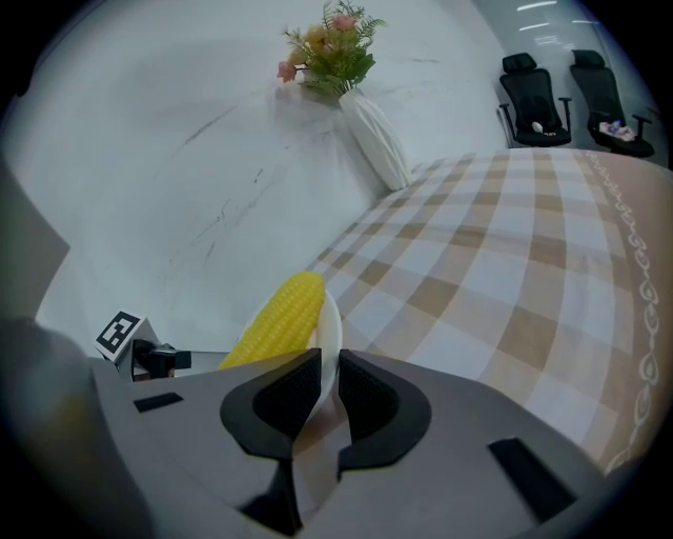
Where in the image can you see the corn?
(279, 316)

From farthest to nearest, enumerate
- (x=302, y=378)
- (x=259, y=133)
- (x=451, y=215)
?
1. (x=259, y=133)
2. (x=451, y=215)
3. (x=302, y=378)

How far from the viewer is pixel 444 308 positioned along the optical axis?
0.10m

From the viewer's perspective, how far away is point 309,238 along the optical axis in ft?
0.97

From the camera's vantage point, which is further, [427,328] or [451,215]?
[451,215]

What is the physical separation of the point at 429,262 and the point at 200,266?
0.33 metres

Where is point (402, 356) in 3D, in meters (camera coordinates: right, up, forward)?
(0.046, -0.059, 0.096)

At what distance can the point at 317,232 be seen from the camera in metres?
0.30

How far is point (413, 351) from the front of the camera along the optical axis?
0.09m

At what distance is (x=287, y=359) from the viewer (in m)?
0.09

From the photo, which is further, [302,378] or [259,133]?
[259,133]

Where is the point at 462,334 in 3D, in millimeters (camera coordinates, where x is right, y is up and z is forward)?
(81, -41, 81)

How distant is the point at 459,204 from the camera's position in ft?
0.52

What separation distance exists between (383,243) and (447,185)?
0.487ft

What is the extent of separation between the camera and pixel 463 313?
0.09 meters

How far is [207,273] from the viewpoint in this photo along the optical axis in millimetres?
233

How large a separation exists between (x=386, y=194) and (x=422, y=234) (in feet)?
0.65

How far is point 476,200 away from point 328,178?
0.24 metres
